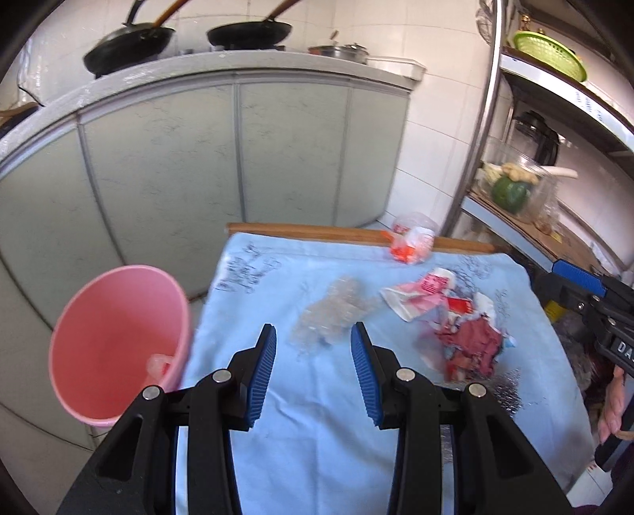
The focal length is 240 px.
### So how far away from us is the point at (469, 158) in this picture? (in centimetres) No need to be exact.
~46 centimetres

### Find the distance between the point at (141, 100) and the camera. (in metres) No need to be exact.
~0.33 metres

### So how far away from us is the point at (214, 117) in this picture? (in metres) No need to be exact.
~0.48 metres

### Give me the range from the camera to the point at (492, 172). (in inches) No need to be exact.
~18 inches

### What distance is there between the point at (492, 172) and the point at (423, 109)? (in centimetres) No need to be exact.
~57 centimetres

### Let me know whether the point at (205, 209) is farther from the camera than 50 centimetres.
Yes

